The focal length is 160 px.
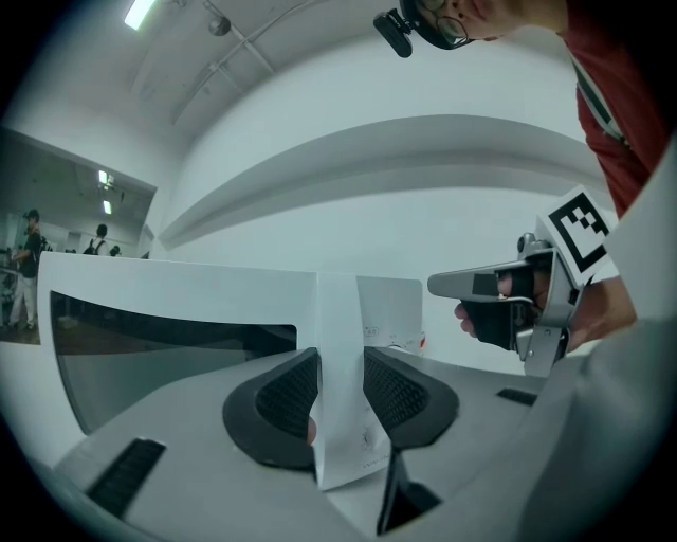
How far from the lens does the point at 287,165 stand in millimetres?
566

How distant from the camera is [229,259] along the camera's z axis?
2.535ft

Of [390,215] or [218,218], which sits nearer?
[390,215]

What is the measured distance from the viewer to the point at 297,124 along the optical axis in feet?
1.630

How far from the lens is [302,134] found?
0.469m

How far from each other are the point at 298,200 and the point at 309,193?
0.056 meters

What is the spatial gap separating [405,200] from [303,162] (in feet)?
1.370

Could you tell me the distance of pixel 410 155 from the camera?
48.5 centimetres

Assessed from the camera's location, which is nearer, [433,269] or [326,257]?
[433,269]

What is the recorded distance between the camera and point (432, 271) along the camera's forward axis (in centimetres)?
43.2

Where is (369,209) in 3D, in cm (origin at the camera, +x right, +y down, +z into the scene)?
(10.2, -20.7, 52.3)

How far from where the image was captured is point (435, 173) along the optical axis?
0.453m

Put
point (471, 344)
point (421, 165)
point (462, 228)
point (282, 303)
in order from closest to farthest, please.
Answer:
point (282, 303)
point (471, 344)
point (462, 228)
point (421, 165)

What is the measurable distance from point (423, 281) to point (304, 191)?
57.9 centimetres

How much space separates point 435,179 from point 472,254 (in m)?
0.276

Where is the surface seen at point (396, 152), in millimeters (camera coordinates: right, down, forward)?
(205, -425, 489)

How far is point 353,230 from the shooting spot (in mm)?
534
